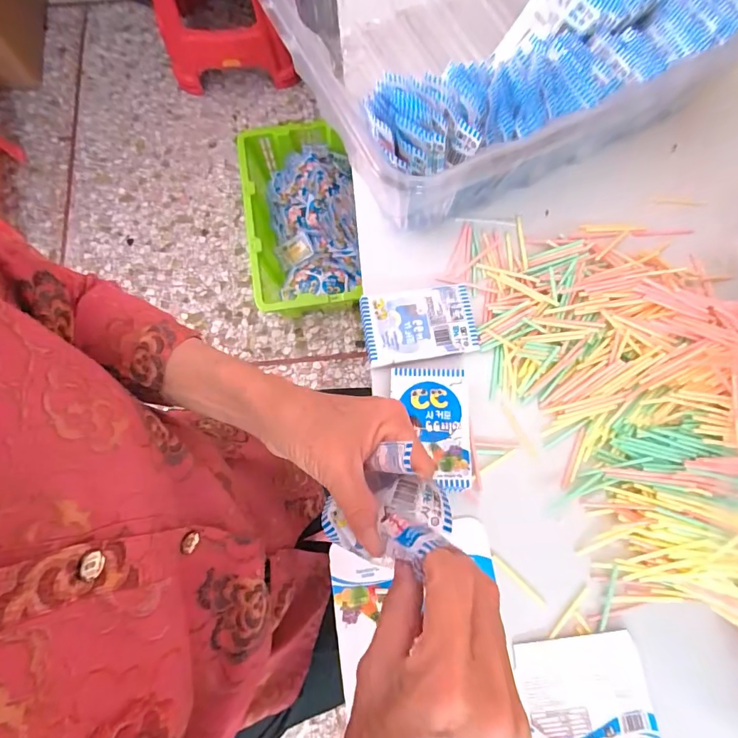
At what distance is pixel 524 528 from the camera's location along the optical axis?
38.6cm

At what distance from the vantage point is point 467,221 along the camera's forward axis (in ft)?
1.506

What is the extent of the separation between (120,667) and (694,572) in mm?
409

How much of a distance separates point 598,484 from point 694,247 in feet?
0.884

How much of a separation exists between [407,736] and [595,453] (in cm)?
30.5

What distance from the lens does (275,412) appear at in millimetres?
267

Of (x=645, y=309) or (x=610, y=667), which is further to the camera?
(x=645, y=309)

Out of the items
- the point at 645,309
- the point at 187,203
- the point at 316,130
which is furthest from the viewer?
the point at 187,203

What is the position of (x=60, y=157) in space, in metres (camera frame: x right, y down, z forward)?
(-0.849, -0.581, 1.198)

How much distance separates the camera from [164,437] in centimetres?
30.6

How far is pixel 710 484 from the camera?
1.176 ft

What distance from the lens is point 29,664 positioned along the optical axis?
7.34 inches

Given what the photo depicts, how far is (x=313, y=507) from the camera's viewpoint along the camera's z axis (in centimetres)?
51.8

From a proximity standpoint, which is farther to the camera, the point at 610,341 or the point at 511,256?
the point at 511,256

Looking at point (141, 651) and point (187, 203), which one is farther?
point (187, 203)

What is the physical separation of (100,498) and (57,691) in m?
0.084

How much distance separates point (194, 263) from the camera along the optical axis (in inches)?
44.91

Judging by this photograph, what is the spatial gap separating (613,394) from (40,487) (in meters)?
0.426

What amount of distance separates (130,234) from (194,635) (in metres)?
1.137

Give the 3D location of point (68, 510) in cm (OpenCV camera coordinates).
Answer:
(-15.0, 7.1, 21.8)

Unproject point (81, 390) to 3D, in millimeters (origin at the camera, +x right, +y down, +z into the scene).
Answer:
(-153, 12, 232)

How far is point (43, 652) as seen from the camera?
0.634ft

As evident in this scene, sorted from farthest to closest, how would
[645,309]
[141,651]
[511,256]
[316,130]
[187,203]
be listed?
[187,203], [316,130], [511,256], [645,309], [141,651]
